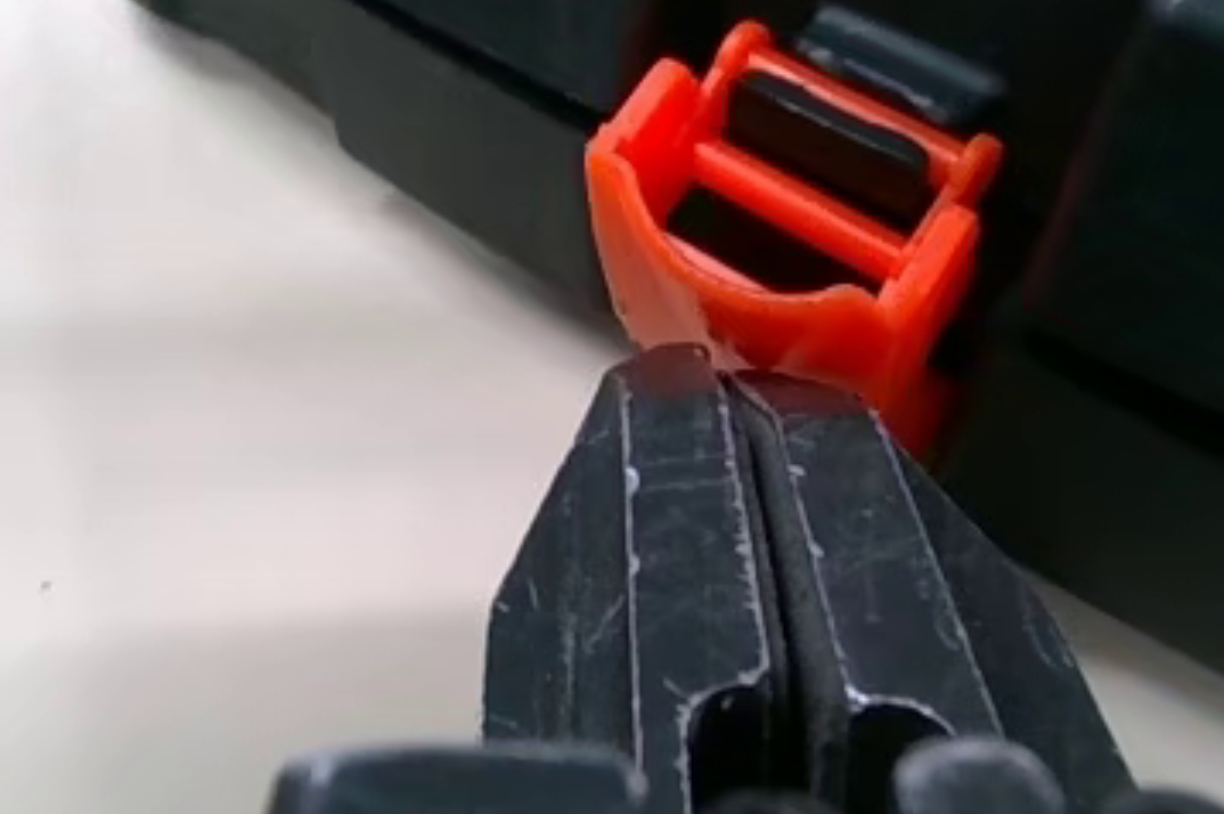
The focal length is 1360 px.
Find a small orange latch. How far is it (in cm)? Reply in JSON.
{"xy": [788, 227], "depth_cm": 10.1}
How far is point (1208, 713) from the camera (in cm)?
11.7
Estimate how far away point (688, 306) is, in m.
0.10
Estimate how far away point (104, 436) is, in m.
0.13
